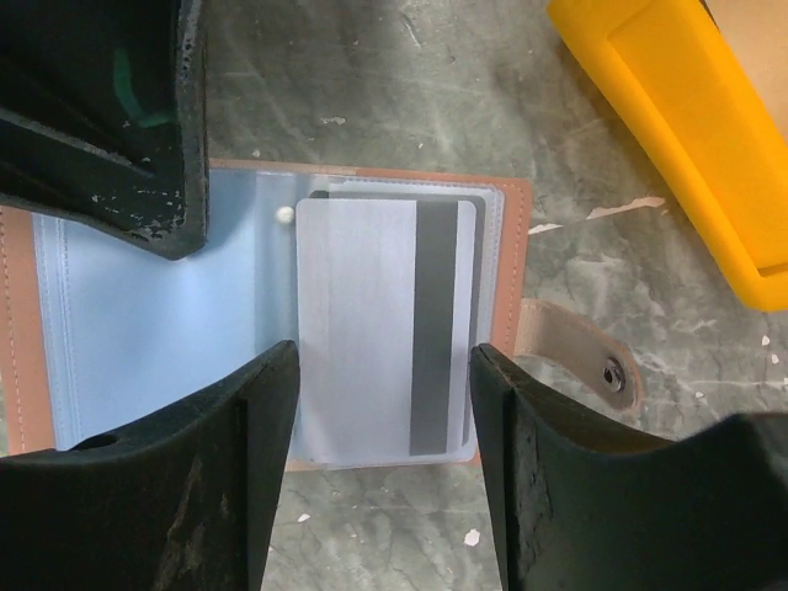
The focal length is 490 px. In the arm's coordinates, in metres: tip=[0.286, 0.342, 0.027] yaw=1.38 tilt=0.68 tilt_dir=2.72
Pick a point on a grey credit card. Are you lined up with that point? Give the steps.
Grey credit card: pixel (369, 326)
Where the gripper would land if it went straight down: (391, 341)
Gap right in the image ≈ -0.007 m
Gap up in the image ≈ 0.006 m
Image right, in the arm's axes = (cos(yaw), sin(yaw)) = (cos(1.38), sin(1.38)) = (0.190, 0.982)
Image up, in the arm's axes = (-sin(yaw), cos(yaw)) = (-0.982, 0.190)
Move = gap right × image right + gap up × image up = -0.007 × (0.190, 0.982) + 0.006 × (-0.982, 0.190) = (-0.007, -0.006) m
Target = tip + move = (0.286, 0.342) + (-0.007, -0.006) = (0.279, 0.336) m
Length of the move = √((-0.007)² + (-0.006)²) = 0.009 m
Lined up (within 0.02 m)? 0.009 < 0.02, so yes
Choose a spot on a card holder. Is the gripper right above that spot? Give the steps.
Card holder: pixel (136, 320)
Where the gripper would land if it went straight down: (391, 341)
Gap right in the image ≈ -0.078 m
Gap up in the image ≈ 0.008 m
Image right, in the arm's axes = (cos(yaw), sin(yaw)) = (cos(1.38), sin(1.38)) = (0.190, 0.982)
Image up, in the arm's axes = (-sin(yaw), cos(yaw)) = (-0.982, 0.190)
Move = gap right × image right + gap up × image up = -0.078 × (0.190, 0.982) + 0.008 × (-0.982, 0.190) = (-0.023, -0.075) m
Target = tip + move = (0.286, 0.342) + (-0.023, -0.075) = (0.263, 0.267) m
Length of the move = √((-0.023)² + (-0.075)²) = 0.078 m
Lined up (within 0.02 m)? 0.078 ≥ 0.02, so no
